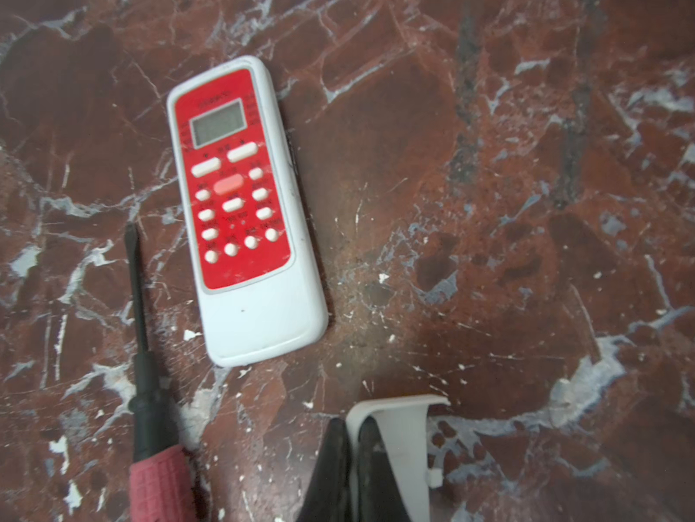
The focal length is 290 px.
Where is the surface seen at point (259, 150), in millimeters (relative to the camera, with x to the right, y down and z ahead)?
(-39, -46, 132)

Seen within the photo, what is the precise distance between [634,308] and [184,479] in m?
0.194

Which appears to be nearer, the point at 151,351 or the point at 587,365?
the point at 587,365

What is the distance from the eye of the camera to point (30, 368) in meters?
0.161

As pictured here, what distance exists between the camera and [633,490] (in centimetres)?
10.3

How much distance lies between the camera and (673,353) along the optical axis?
10.7cm

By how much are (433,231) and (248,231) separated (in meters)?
0.081

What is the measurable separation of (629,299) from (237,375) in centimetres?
16.6

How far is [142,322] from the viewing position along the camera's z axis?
5.76 inches

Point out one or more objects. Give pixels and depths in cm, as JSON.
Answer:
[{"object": "thin white cover", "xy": [412, 434], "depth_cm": 10.2}, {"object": "screwdriver", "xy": [143, 361], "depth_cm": 13.8}, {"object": "red-faced remote", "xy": [249, 216], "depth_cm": 12.9}]

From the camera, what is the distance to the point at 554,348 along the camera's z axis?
11.5 cm

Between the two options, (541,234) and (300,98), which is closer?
(541,234)

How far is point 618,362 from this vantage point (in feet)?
0.361

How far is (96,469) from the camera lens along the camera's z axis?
14.5 centimetres

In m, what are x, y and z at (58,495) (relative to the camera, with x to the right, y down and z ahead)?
(-0.145, 0.110, 0.146)

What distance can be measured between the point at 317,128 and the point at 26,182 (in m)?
0.186

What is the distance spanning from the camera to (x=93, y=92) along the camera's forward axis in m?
0.181
